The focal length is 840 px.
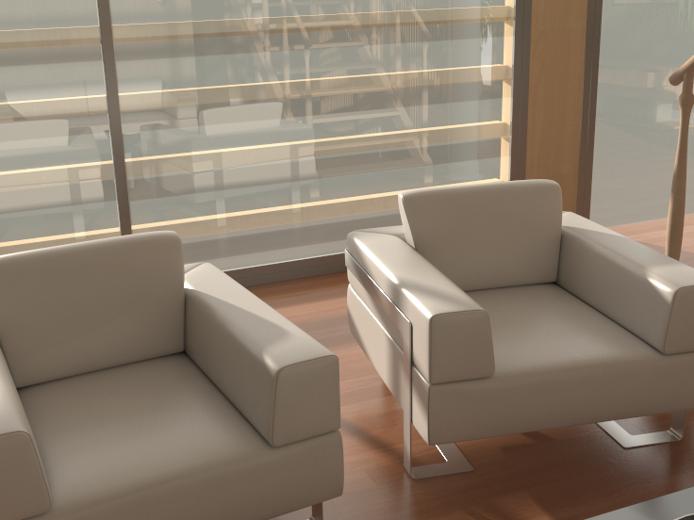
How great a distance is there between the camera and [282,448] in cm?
199

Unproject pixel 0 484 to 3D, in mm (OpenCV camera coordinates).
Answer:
(-697, 453, 1656)

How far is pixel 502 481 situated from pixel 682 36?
3431 millimetres

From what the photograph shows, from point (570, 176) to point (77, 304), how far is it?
3.31 metres

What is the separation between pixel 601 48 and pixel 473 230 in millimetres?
2336

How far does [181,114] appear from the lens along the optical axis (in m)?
3.82

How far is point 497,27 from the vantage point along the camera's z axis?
4386 millimetres

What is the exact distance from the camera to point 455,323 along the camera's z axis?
2236 millimetres

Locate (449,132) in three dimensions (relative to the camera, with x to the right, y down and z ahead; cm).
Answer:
(54, -67, 444)

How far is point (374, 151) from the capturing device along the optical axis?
429 centimetres

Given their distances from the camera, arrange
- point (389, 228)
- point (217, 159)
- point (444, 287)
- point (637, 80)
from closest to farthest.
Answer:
point (444, 287) → point (389, 228) → point (217, 159) → point (637, 80)

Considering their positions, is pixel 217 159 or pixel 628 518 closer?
pixel 628 518

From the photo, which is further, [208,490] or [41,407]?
[41,407]

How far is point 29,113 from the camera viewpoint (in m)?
3.57

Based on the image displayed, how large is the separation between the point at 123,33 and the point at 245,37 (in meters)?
0.57

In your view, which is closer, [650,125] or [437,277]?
[437,277]

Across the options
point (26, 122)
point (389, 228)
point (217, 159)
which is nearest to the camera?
point (389, 228)

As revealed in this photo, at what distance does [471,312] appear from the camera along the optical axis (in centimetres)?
224

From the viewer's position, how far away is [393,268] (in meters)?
2.58

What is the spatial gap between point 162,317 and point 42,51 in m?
1.73

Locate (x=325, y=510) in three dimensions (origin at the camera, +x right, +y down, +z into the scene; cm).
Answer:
(-6, 71, 238)

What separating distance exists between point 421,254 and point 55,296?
1.21 metres

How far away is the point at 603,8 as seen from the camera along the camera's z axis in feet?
15.2
